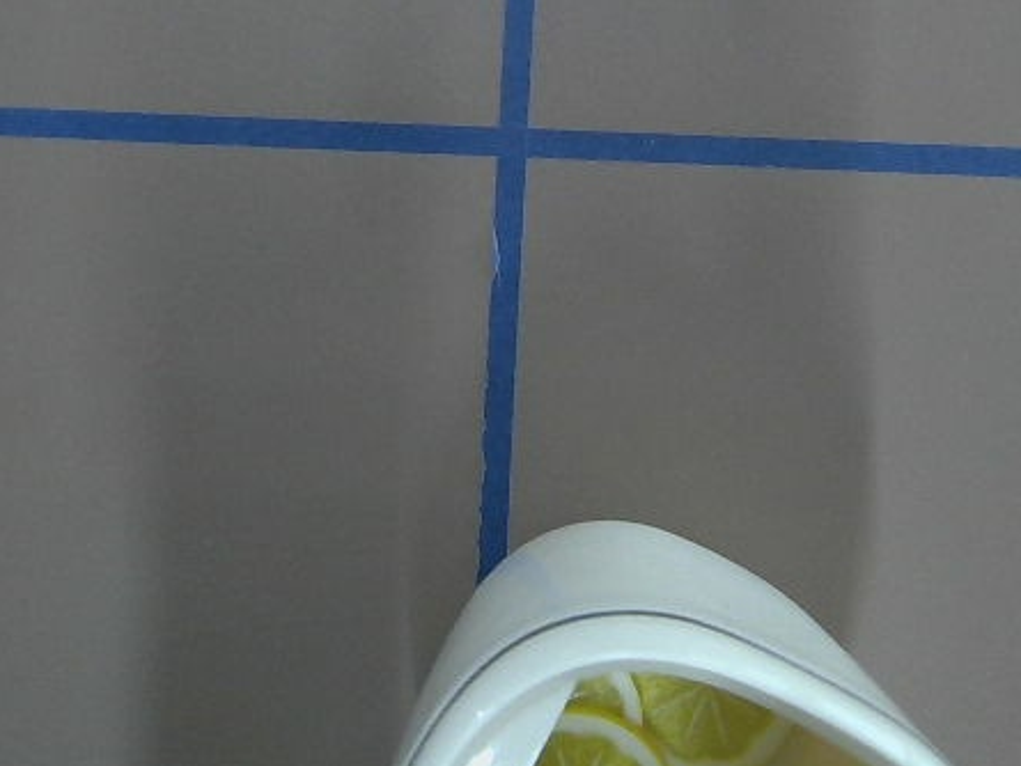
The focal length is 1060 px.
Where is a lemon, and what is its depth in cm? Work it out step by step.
Pixel: (716, 737)
Edge pixels: (645, 728), (788, 728)
Span in pixels = 788 - 645 = 143 px
Physical span ~ 4.5 cm
Distance from the camera = focal length * physical span / span in pixels = 1060 * 4.5 / 143 = 33.4 cm
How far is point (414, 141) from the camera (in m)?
0.362
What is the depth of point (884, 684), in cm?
34.9
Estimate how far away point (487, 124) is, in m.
0.361
